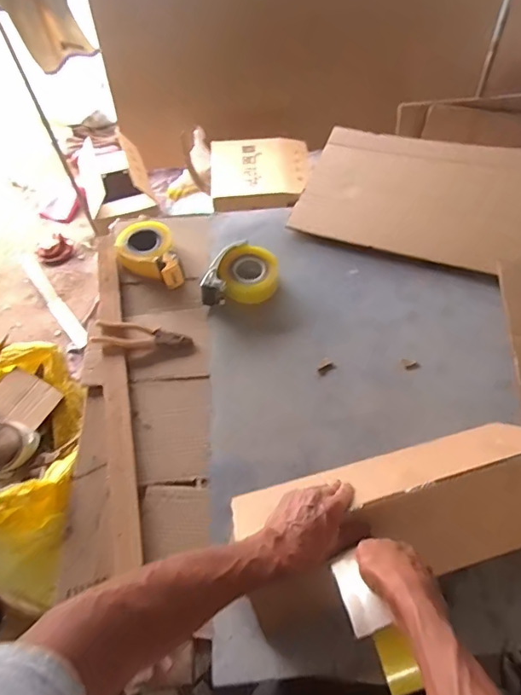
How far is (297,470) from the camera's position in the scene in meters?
0.841

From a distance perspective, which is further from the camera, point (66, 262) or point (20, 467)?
point (66, 262)

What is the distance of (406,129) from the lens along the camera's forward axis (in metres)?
1.716

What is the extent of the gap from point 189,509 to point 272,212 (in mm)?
681

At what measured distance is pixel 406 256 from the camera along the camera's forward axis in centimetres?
105.7

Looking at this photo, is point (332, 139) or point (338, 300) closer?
point (338, 300)

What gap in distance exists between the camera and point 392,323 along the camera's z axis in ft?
3.350

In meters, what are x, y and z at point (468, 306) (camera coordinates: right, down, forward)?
(0.437, -0.087, 0.974)

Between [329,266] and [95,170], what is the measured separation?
1.347m

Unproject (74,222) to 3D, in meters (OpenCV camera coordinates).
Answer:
(-0.835, -0.570, 2.181)

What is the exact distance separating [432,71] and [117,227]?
1.970 meters

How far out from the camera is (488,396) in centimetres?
84.2

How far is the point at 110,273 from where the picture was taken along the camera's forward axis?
1.048 m

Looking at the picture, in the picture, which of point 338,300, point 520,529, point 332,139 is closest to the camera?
point 520,529

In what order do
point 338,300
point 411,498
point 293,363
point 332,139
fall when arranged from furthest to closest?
point 332,139, point 338,300, point 293,363, point 411,498

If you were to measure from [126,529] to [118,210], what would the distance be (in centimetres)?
133.5

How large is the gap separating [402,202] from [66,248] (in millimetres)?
1524

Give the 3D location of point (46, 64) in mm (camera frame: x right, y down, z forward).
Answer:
(-646, -860, 1449)

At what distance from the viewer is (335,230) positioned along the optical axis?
1067 millimetres

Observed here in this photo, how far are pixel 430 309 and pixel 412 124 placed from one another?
40.77 inches

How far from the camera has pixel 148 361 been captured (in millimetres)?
937

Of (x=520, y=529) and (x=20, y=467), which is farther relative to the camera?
(x=20, y=467)

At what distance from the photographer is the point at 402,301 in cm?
103.0
